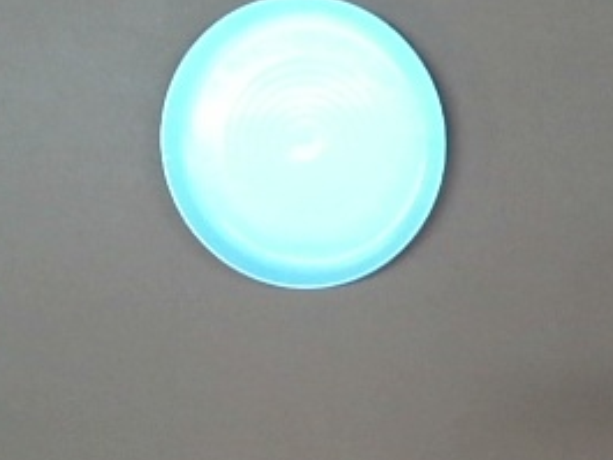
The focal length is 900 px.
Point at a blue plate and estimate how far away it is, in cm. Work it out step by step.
Pixel: (304, 121)
Opposite edges: (163, 142), (445, 142)
Size in the image = 445 - 163 = 282 px
Real size ≈ 18.2 cm
Depth = focal length × real size / size in the image = 900 × 18.2 / 282 = 58.1 cm
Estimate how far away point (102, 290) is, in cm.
62.1
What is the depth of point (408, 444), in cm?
63.4
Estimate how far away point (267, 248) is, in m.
0.601
